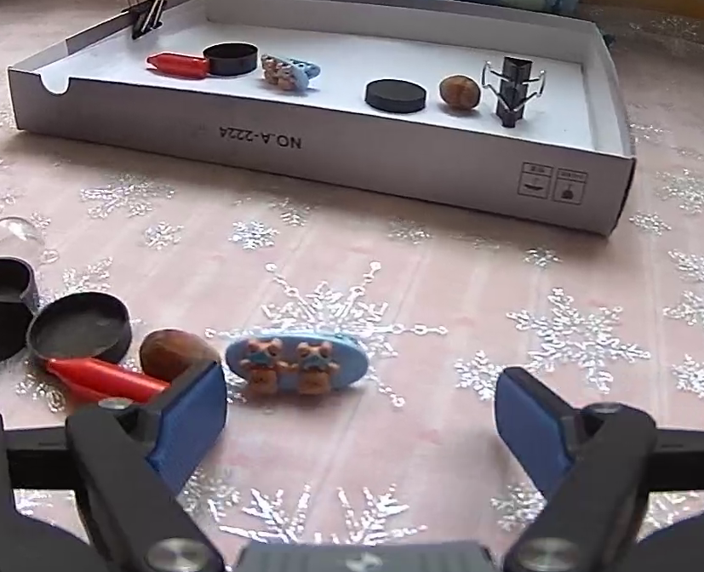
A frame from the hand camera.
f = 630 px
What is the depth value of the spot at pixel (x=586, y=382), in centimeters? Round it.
19 centimeters
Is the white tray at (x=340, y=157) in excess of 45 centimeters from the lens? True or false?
false
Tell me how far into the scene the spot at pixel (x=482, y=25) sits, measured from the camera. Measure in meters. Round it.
0.41 meters
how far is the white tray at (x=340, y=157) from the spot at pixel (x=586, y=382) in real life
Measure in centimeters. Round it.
13 centimeters
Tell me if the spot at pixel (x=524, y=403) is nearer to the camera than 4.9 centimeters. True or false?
false
